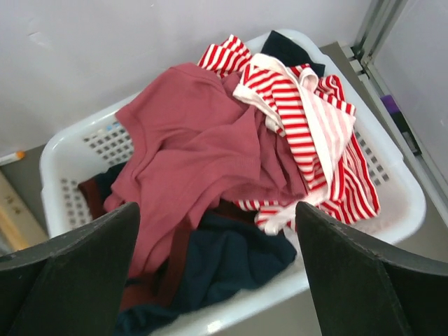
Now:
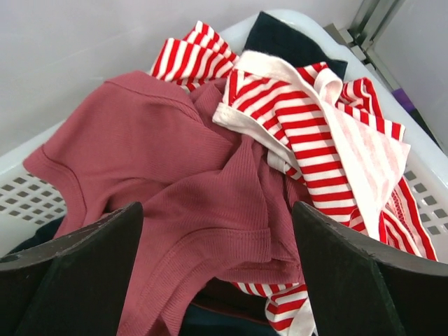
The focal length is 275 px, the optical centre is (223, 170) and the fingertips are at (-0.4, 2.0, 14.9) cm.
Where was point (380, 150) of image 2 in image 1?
[335, 119]
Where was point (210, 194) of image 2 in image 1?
[226, 137]
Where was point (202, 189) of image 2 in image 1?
[221, 134]
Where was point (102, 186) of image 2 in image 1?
[159, 133]
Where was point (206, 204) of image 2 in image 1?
[223, 142]
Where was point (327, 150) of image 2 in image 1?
[301, 116]
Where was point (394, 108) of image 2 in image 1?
[354, 97]
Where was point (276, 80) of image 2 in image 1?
[273, 71]
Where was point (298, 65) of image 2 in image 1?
[292, 65]
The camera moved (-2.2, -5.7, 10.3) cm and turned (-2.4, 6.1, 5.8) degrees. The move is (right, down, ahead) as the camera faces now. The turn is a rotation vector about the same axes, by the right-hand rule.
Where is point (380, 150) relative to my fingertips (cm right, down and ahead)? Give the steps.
Match in image 1: (335, 119)
Lens distortion: small
With the camera's turn undone = (335, 119) rotated by (2.4, -6.1, -5.8) degrees = (297, 100)
Disparity in x = 297 - 380 = -83 px
Pixels from centre = 297 - 223 = 74 px
Depth = (focal length · move right - pixels from centre · move ahead) / disparity = (275 · (-2.2) - 74 · 10.3) / (-83) = (-605 - 762.2) / (-83) = -1367.2 / (-83) = 16.5 cm
Right of the camera = (x - centre x) · depth / focal length = (380 - 223) · 16.5 / 275 = 9.4 cm
Down from the camera = (y - centre y) · depth / focal length = (150 - 170) · 16.5 / 275 = -1.2 cm
From the fingertips = (right, down, depth) - fingertips = (9.4, -1.2, 16.5) - (-0.4, 2.0, 14.9) = (9.8, -3.2, 1.6) cm
Would the fingertips close on that exact spot? no
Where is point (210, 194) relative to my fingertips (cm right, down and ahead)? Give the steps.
Match in image 1: (226, 137)
Lens distortion: small
With the camera's turn undone = (226, 137) rotated by (2.4, -6.1, -5.8) degrees = (193, 126)
Disparity in y = 126 - 194 = -68 px
Pixels from centre = 126 - 170 = -44 px
Depth = (focal length · move down - pixels from centre · move ahead) / disparity = (275 · (-5.7) - (-44) · 10.3) / (-68) = (-1567.5 - (-453.2)) / (-68) = -1114.3 / (-68) = 16.4 cm
Right of the camera = (x - centre x) · depth / focal length = (210 - 223) · 16.4 / 275 = -0.8 cm
Down from the camera = (y - centre y) · depth / focal length = (194 - 170) · 16.4 / 275 = 1.4 cm
From the fingertips = (right, down, depth) - fingertips = (-0.8, 1.4, 16.4) - (-0.4, 2.0, 14.9) = (-0.4, -0.6, 1.5) cm
Would the fingertips close on that exact spot? maybe
